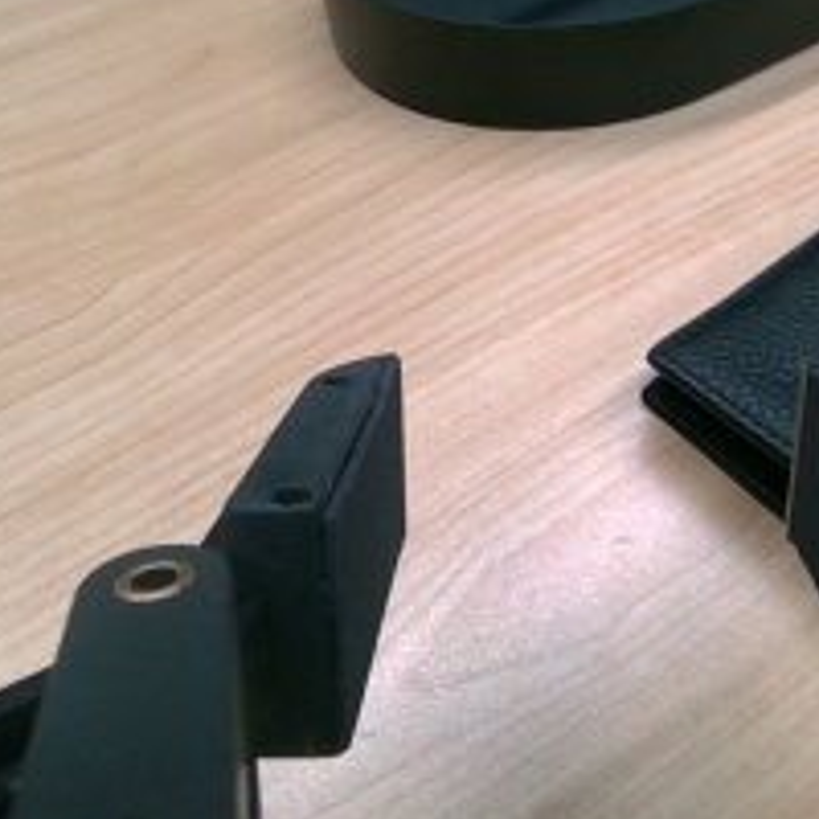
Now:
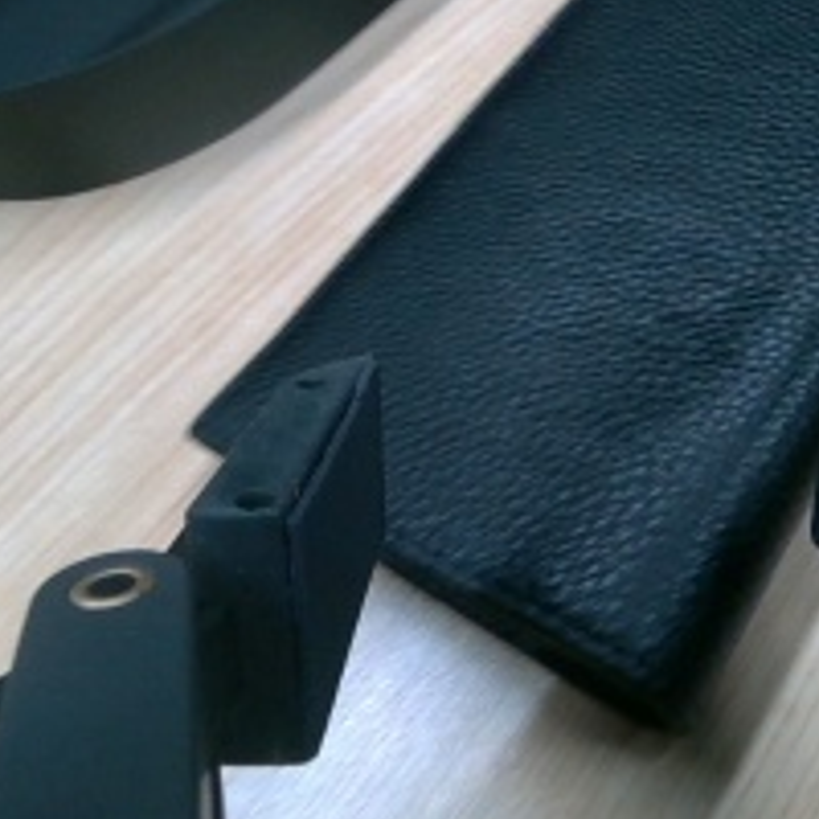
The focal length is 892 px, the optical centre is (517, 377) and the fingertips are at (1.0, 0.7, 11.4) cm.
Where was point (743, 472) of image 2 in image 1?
out of view
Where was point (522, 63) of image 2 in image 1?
out of view
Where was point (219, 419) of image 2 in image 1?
[678, 352]
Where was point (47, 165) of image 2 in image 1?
[477, 97]
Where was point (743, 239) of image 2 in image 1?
out of view
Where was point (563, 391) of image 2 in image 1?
out of view
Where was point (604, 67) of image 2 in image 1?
out of view
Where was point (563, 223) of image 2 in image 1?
out of view
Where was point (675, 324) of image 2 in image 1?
out of view
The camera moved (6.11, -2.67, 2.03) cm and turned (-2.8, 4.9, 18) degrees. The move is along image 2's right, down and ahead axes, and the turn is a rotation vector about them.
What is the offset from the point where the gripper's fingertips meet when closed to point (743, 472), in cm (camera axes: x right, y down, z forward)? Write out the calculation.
Match in image 1: out of view, so can't triangulate
Depth ≈ 11.0 cm
Right of the camera = (x - centre x) * depth / focal length = (743 - 517) * 11.0 / 892 = 2.8 cm
Down from the camera = (y - centre y) * depth / focal length = (472 - 377) * 11.0 / 892 = 1.2 cm
Offset = (right, down, depth) - fingertips = (2.8, 1.2, 11.0) - (1.0, 0.7, 11.4) = (1.8, 0.5, -0.4) cm
Between the fingers? yes
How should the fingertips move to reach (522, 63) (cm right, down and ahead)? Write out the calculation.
Match in image 1: out of view, so can't triangulate
Depth ≈ 19.0 cm
Right of the camera = (x - centre x) * depth / focal length = (522 - 517) * 19.0 / 892 = 0.1 cm
Down from the camera = (y - centre y) * depth / focal length = (63 - 377) * 19.0 / 892 = -6.7 cm
Offset = (right, down, depth) - fingertips = (0.1, -6.7, 19.0) - (1.0, 0.7, 11.4) = (-0.9, -7.4, 7.6) cm
Between the fingers? no
